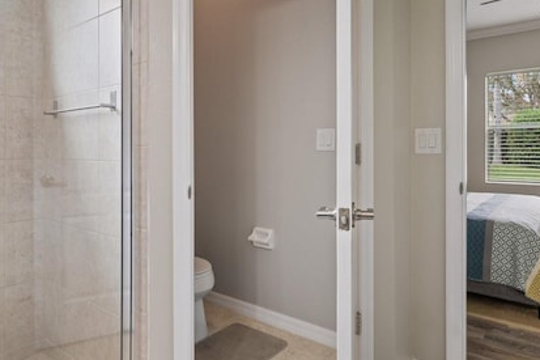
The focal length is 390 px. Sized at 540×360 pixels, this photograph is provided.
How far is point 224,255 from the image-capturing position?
267 centimetres

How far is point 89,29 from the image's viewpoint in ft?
5.76

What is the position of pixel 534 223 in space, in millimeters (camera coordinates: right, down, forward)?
(1817, 294, 2592)

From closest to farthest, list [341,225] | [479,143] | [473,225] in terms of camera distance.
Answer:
[341,225] < [473,225] < [479,143]

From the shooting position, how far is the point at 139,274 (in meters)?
1.65

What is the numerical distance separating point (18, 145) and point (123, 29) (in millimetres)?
818

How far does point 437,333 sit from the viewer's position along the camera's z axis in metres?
1.81

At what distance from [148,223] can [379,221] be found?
37.3 inches

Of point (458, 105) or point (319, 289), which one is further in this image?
point (319, 289)

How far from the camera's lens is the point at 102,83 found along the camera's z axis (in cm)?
172

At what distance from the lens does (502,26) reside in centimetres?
472

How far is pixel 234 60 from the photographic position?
251 cm

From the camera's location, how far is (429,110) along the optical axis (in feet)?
5.76

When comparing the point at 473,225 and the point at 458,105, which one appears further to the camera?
the point at 473,225

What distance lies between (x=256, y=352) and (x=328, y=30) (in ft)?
5.80

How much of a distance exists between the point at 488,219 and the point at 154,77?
2.31 m

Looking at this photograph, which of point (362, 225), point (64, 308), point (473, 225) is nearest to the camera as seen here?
point (362, 225)

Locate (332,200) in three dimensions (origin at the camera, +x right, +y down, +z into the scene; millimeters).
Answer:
(342, 109, 2088)

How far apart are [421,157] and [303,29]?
98cm

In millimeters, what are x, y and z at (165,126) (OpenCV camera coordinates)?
(-400, -210, 1523)

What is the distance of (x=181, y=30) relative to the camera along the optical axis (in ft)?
4.91

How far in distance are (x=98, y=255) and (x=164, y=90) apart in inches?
32.0

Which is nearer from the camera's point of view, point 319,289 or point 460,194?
point 460,194
